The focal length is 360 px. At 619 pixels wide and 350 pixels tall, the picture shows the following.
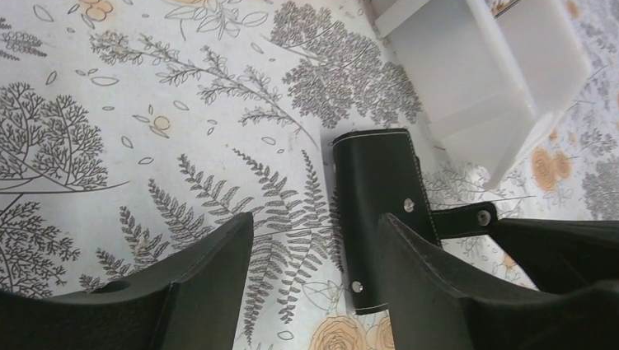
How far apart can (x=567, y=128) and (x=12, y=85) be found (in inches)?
19.33

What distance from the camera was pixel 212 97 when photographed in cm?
19.9

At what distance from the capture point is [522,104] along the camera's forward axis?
21.3 centimetres

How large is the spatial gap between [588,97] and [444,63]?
1.081 feet

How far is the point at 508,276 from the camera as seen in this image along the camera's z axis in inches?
11.41

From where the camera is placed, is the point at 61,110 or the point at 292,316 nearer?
the point at 61,110

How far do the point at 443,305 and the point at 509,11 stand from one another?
30.7 cm

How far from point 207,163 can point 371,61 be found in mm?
149

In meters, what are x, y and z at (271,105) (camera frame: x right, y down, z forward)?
(-0.023, -0.042, 0.216)

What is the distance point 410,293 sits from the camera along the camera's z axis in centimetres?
10.2

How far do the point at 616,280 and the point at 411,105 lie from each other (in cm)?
16.8

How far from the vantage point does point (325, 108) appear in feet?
0.769

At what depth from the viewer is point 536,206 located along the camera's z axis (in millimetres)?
331

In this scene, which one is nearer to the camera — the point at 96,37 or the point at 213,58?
the point at 96,37

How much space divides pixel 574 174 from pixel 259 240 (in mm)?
378

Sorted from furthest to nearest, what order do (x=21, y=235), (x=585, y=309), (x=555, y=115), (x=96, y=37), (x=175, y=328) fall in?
1. (x=555, y=115)
2. (x=96, y=37)
3. (x=21, y=235)
4. (x=175, y=328)
5. (x=585, y=309)

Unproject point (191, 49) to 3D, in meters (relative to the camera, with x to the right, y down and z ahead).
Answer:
(-0.065, -0.070, 0.199)

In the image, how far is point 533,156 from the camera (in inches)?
13.69

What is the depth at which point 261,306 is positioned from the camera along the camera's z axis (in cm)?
18.7

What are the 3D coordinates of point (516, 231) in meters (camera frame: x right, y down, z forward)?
(0.123, 0.034, 0.205)

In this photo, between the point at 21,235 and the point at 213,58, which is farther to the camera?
the point at 213,58

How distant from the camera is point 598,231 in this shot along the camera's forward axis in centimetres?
17.5

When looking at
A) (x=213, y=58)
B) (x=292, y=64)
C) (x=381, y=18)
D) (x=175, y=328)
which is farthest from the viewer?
(x=381, y=18)
